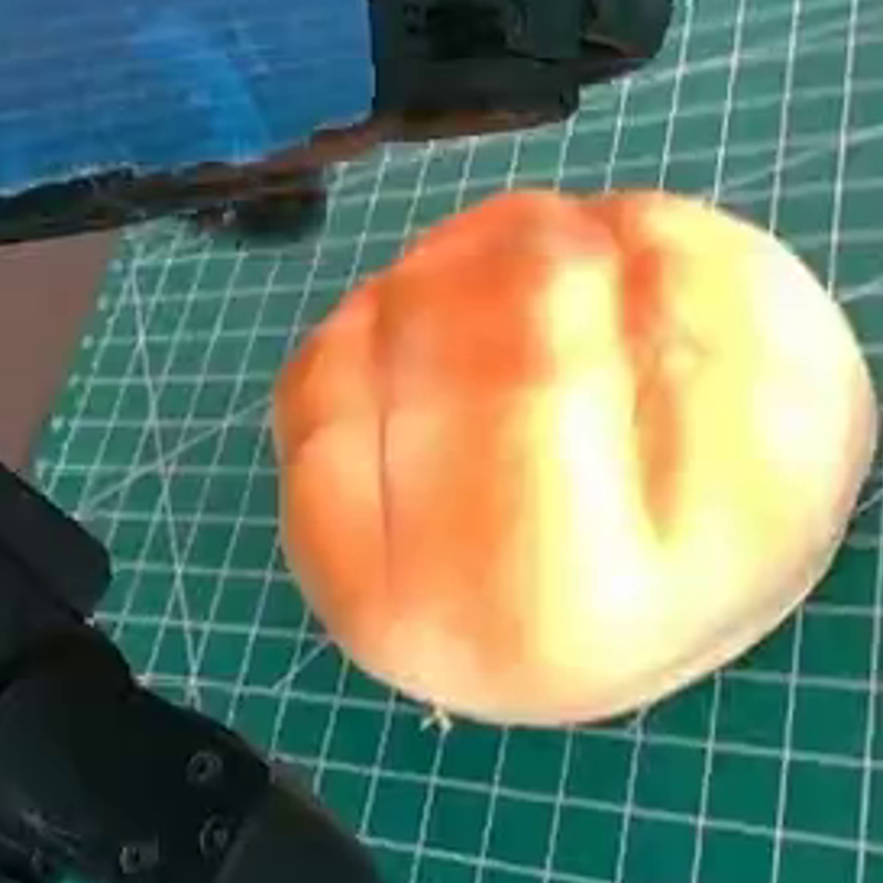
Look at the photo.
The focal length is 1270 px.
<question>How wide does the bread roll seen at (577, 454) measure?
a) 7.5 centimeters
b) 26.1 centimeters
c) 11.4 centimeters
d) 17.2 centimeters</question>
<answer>a) 7.5 centimeters</answer>
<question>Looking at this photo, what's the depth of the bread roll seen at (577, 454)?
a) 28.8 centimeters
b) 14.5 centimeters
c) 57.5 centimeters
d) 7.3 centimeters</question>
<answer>b) 14.5 centimeters</answer>
